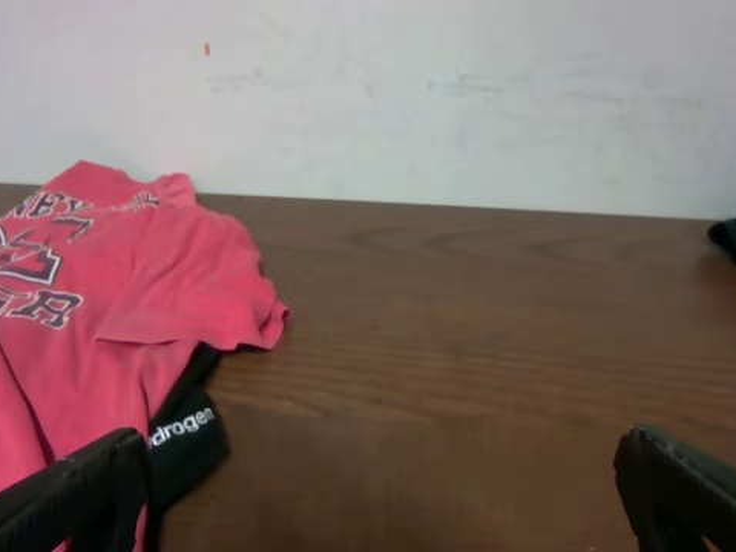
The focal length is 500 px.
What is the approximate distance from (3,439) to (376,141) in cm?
45.1

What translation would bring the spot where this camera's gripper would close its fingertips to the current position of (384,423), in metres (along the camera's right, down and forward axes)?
(0.008, 0.060, 0.222)

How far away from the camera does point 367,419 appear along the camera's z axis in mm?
319

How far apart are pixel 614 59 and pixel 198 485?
562mm

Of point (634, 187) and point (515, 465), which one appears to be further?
point (634, 187)

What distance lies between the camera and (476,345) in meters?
0.388

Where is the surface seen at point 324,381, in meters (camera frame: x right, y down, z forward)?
(-0.030, 0.073, 0.349)

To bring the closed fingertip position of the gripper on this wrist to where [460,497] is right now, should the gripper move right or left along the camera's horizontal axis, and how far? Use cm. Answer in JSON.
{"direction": "right", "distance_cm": 4.9}

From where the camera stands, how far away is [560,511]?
10.51 inches

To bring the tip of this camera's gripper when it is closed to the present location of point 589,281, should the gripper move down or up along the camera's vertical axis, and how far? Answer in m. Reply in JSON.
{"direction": "up", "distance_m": 0.029}

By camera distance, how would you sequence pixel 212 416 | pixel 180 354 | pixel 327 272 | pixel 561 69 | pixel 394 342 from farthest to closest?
1. pixel 561 69
2. pixel 327 272
3. pixel 394 342
4. pixel 180 354
5. pixel 212 416

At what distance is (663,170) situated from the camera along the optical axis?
23.11 inches

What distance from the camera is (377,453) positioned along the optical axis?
0.297 meters

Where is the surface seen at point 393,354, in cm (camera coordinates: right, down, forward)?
(1.9, 5.9, 37.5)

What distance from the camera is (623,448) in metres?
0.093

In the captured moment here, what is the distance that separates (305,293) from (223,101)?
27.2cm

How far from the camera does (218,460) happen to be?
288 mm

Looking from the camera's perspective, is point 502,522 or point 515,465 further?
point 515,465

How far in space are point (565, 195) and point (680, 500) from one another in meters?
0.586

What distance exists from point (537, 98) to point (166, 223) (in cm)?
41.3

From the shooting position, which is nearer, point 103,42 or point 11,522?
point 11,522

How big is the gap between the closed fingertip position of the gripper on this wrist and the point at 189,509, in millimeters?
214

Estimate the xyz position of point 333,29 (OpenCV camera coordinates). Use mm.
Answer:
(-36, -260, 527)

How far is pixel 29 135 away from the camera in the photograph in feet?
1.969

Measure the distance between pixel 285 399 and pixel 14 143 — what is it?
0.517 m

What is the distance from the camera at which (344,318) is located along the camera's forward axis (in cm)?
41.2

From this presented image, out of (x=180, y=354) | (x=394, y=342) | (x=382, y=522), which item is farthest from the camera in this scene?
(x=394, y=342)
